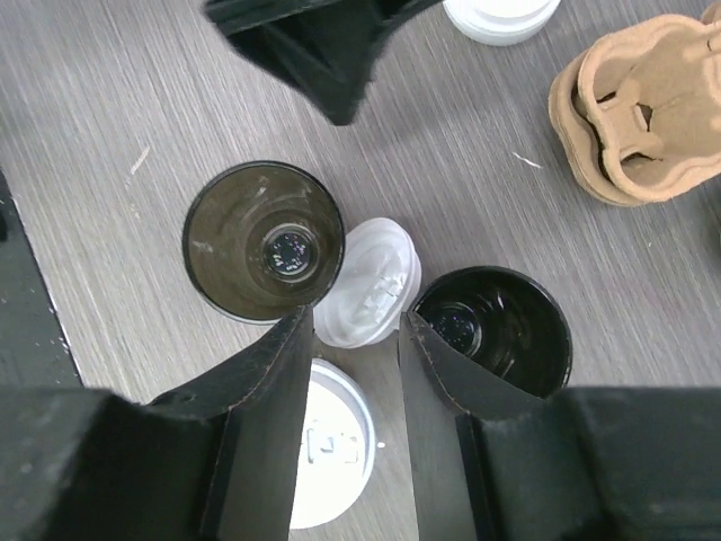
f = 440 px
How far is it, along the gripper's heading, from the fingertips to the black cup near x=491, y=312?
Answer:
Around 8.0 cm
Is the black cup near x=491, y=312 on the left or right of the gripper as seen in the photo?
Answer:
Right
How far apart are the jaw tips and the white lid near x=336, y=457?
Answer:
Around 11.1 cm
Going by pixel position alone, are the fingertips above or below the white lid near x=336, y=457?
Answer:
Above
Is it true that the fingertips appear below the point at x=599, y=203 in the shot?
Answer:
Yes
